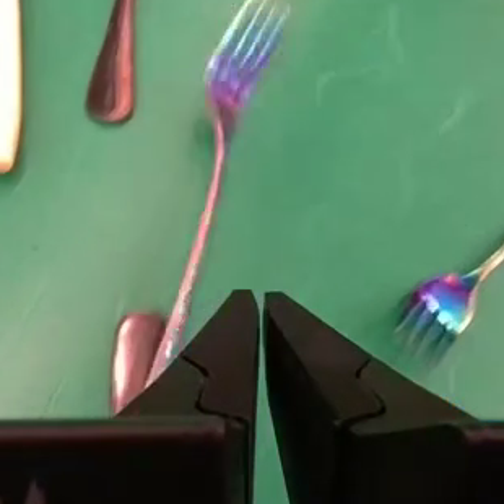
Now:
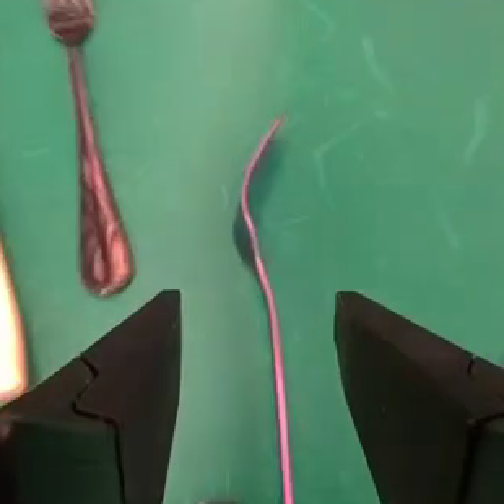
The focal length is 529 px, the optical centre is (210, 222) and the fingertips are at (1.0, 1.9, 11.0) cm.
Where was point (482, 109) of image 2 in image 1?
[464, 98]
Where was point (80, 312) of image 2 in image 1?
[75, 130]
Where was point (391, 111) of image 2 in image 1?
[392, 72]
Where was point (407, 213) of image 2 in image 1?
[376, 152]
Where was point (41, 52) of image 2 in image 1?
out of view
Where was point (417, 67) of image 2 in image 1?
[427, 46]
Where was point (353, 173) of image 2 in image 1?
[344, 104]
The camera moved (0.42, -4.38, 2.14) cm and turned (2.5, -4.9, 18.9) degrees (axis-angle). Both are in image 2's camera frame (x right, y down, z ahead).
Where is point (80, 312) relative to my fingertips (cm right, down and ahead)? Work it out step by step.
In image 1: (75, 130)
Lens distortion: small
Without the rotation = (75, 130) rotated by (-2.5, 4.9, -18.9) degrees = (104, 195)
Disparity in y = 195 − 312 = -117 px
Pixels from centre = 195 − 222 = -27 px
Depth = (focal length × move down − pixels from centre × move ahead) / disparity = (529 × (-4.38) − (-27) × 2.14) / (-117) = (-2317.02 − (-57.78)) / (-117) = -2259.24 / (-117) = 19.3 cm
Right of the camera = (x − centre x) × depth / focal length = (80 − 210) × 19.3 / 529 = -4.7 cm
Down from the camera = (y − centre y) × depth / focal length = (312 − 222) × 19.3 / 529 = 3.3 cm
From the fingertips = (right, down, depth) − fingertips = (-4.7, 3.3, 19.3) − (1.0, 1.9, 11.0) = (-5.7, 1.4, 8.3) cm
Would closing now pinch that exact spot? no
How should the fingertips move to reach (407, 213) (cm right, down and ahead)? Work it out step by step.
In image 1: (376, 152)
Lens distortion: small
Without the rotation = (376, 152) rotated by (-2.5, 4.9, -18.9) degrees = (396, 115)
Disparity in y = 115 − 213 = -98 px
Pixels from centre = 115 − 222 = -107 px
Depth = (focal length × move down − pixels from centre × move ahead) / disparity = (529 × (-4.38) − (-107) × 2.14) / (-98) = (-2317.02 − (-228.98)) / (-98) = -2088.04 / (-98) = 21.3 cm
Right of the camera = (x − centre x) × depth / focal length = (407 − 210) × 21.3 / 529 = 7.9 cm
Down from the camera = (y − centre y) × depth / focal length = (213 − 222) × 21.3 / 529 = -0.4 cm
From the fingertips = (right, down, depth) − fingertips = (7.9, -0.4, 21.3) − (1.0, 1.9, 11.0) = (6.9, -2.3, 10.3) cm
Would closing now pinch that exact spot? no
